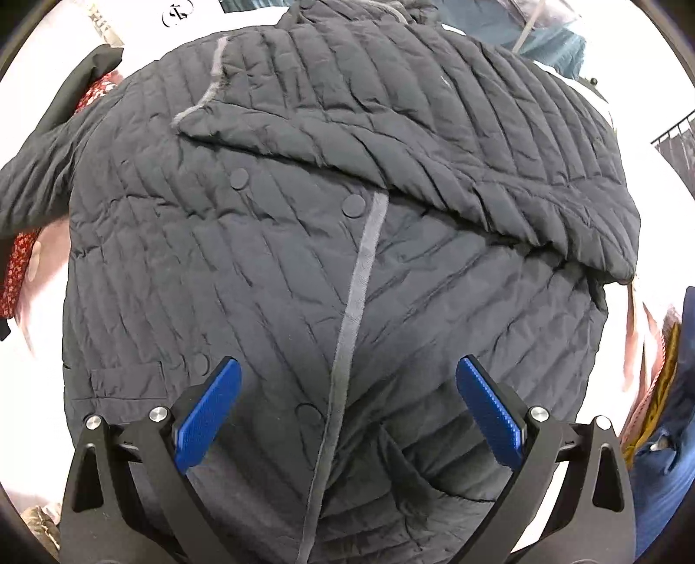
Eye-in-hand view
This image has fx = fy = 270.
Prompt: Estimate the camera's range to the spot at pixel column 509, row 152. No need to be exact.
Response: 23 cm

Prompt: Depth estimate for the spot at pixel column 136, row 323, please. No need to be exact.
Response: 27 cm

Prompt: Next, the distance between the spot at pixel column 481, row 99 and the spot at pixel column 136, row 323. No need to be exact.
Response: 52 cm

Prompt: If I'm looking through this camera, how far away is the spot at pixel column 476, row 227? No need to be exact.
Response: 26 cm

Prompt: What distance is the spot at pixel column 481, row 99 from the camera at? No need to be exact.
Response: 24 cm

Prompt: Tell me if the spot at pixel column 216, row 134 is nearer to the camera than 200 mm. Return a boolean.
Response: false

